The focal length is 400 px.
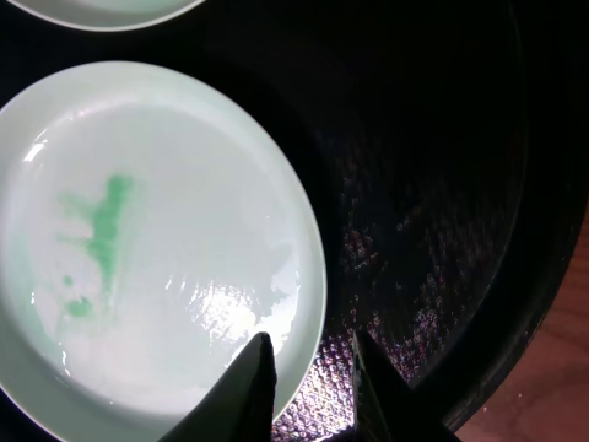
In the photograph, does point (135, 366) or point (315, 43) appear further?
point (135, 366)

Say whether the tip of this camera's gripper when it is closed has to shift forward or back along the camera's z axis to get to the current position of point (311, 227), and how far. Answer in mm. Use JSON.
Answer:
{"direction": "forward", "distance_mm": 76}

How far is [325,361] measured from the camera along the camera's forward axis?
186mm

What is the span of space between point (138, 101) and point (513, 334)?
19.3 centimetres

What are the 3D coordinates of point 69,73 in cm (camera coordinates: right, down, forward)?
(-10.4, -6.9, 18.6)

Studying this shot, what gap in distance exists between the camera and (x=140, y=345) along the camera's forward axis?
205mm

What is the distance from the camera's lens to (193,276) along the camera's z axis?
19.3cm

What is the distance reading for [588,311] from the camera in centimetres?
16.2

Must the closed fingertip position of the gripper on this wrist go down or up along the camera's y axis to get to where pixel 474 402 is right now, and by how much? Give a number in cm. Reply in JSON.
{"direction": "down", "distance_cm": 4.3}

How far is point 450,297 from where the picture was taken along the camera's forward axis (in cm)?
16.9

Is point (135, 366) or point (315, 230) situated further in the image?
point (135, 366)

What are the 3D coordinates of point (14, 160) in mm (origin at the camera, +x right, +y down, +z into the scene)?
(-141, -31, 203)

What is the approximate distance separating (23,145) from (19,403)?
0.447 feet

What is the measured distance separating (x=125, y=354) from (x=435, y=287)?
158 millimetres

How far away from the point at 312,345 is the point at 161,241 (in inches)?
3.43

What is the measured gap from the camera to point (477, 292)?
0.166m

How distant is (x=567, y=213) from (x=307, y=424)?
0.149m

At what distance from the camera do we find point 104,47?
0.614 ft

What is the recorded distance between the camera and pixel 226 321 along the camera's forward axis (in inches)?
7.56

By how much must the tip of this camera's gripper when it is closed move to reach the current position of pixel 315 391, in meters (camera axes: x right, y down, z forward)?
(0.008, 0.046, 0.094)

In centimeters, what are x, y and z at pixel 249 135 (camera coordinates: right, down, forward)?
(-1.9, -3.8, 17.6)

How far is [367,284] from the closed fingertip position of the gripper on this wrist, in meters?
0.087

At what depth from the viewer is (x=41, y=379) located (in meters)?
0.218

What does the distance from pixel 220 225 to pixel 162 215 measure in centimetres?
3.0
